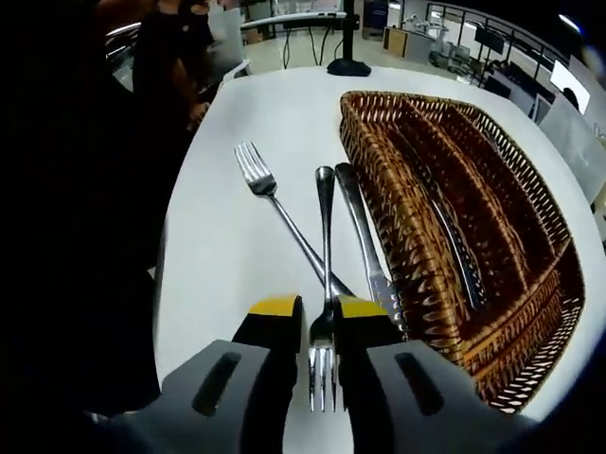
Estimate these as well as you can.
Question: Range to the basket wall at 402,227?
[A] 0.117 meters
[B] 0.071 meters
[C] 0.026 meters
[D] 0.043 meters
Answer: A

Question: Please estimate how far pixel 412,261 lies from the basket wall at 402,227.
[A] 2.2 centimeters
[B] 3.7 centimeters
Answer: A

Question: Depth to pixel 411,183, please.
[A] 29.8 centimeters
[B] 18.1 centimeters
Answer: B

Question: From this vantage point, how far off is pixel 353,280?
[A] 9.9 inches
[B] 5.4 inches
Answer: B

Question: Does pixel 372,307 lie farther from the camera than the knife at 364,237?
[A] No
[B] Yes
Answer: A

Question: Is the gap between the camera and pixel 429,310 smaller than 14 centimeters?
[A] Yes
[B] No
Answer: A

